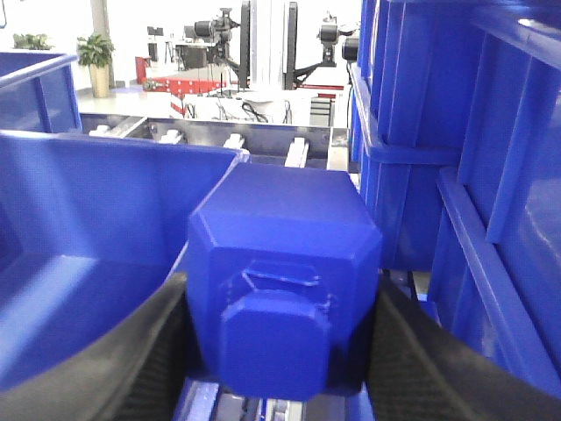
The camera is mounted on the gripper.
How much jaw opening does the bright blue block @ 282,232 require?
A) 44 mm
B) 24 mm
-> A) 44 mm
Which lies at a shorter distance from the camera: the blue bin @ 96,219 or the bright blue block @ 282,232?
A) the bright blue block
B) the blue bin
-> A) the bright blue block
